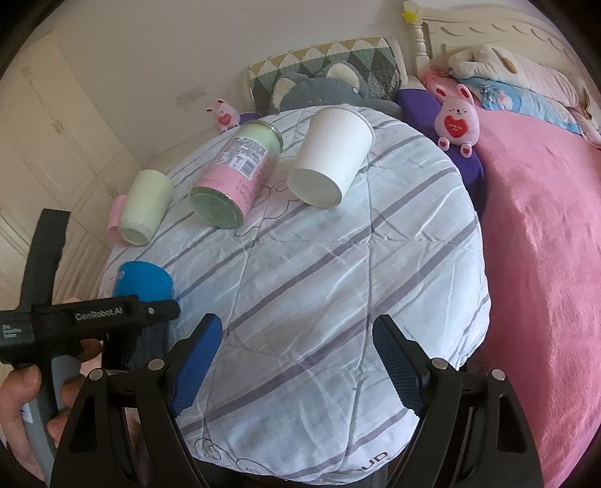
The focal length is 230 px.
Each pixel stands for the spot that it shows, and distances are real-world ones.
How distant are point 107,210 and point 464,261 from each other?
7.157 feet

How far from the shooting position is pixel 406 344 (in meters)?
0.084

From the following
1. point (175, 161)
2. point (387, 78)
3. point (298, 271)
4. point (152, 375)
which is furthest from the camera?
point (175, 161)

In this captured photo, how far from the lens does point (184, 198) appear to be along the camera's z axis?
0.332 metres

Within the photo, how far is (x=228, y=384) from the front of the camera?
14.8 centimetres

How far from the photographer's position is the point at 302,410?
123mm

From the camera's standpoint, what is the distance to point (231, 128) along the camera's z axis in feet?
2.768

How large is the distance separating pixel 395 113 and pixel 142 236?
780mm

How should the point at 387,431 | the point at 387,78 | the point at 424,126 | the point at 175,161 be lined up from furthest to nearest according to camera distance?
1. the point at 175,161
2. the point at 387,78
3. the point at 424,126
4. the point at 387,431

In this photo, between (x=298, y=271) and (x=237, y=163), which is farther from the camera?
(x=237, y=163)

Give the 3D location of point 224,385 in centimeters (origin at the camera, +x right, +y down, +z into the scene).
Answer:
(-5.3, 9.5, 14.8)

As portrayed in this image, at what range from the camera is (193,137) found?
55.07 inches

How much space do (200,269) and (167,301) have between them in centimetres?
5.7

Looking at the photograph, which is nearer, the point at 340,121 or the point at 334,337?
the point at 334,337

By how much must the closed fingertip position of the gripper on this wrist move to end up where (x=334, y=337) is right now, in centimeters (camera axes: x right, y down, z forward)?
(2.4, 1.6, 1.5)

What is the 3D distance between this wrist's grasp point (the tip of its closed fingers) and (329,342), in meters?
0.032

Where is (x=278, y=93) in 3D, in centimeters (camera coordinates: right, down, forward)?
(-7.0, -67.8, 78.3)

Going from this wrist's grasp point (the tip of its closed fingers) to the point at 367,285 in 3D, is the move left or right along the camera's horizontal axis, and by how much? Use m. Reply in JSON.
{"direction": "right", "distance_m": 0.049}

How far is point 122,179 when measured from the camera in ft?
5.052

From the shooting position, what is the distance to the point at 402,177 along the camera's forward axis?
20.4 centimetres

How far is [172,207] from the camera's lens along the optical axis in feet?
1.087

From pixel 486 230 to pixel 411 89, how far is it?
2.056 ft

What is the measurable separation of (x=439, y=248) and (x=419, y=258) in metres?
0.021

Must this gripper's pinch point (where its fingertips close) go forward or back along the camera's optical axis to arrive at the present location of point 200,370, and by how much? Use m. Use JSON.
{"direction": "back", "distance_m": 0.044}

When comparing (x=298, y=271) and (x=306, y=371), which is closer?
(x=306, y=371)

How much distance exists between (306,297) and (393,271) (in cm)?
6.6

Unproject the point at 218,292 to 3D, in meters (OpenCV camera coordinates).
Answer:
(-0.070, 0.032, 0.201)
